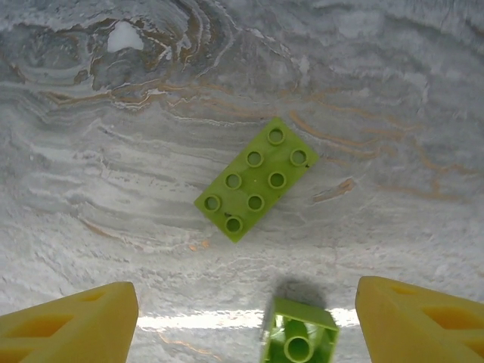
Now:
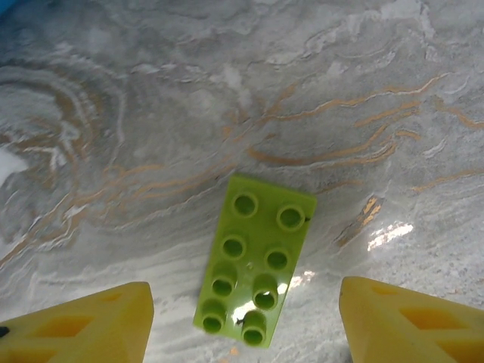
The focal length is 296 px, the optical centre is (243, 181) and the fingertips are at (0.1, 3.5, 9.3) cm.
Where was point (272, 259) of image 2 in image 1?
[274, 177]
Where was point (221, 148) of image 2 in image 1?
[274, 102]
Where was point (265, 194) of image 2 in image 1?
[290, 137]
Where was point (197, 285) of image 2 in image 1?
[207, 182]
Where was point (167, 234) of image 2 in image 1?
[208, 137]
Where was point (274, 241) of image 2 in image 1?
[281, 166]
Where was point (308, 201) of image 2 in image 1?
[313, 155]
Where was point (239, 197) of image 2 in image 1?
[275, 128]
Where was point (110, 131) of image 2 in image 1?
[211, 55]
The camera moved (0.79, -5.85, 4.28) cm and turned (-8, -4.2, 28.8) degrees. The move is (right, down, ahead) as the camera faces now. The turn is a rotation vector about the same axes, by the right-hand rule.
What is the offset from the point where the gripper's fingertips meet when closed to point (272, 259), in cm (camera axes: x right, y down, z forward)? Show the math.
In image 1: (274, 177)
Lens distortion: small
Corrected for the turn = (274, 177) rotated by (8, 4.2, -28.8) degrees = (280, 116)
Disparity in y = 116 - 259 = -143 px
Pixels from centre = 116 - 181 = -65 px
Depth = (focal length * move down - pixels from centre * move ahead) / disparity = (296 * (-5.85) - (-65) * 4.28) / (-143) = (-1731.6 - (-278.2)) / (-143) = -1453.4 / (-143) = 10.2 cm
Right of the camera = (x - centre x) * depth / focal length = (272 - 243) * 10.2 / 296 = 1.0 cm
Down from the camera = (y - centre y) * depth / focal length = (259 - 181) * 10.2 / 296 = 2.7 cm
Offset = (right, down, depth) - fingertips = (1.0, 2.7, 10.2) - (0.1, 3.5, 9.3) = (0.9, -0.8, 0.9) cm
Would closing now pinch that exact spot? maybe
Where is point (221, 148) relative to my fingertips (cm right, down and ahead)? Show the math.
In image 1: (274, 102)
Lens distortion: small
Corrected for the turn = (274, 102) rotated by (8, 4.2, -28.8) degrees = (242, 46)
Disparity in y = 46 - 148 = -102 px
Pixels from centre = 46 - 181 = -135 px
Depth = (focal length * move down - pixels from centre * move ahead) / disparity = (296 * (-5.85) - (-135) * 4.28) / (-102) = (-1731.6 - (-577.8)) / (-102) = -1153.8 / (-102) = 11.3 cm
Right of the camera = (x - centre x) * depth / focal length = (221 - 243) * 11.3 / 296 = -0.8 cm
Down from the camera = (y - centre y) * depth / focal length = (148 - 181) * 11.3 / 296 = -1.3 cm
Offset = (right, down, depth) - fingertips = (-0.8, -1.3, 11.3) - (0.1, 3.5, 9.3) = (-0.9, -4.8, 2.0) cm
Would closing now pinch that exact spot? no
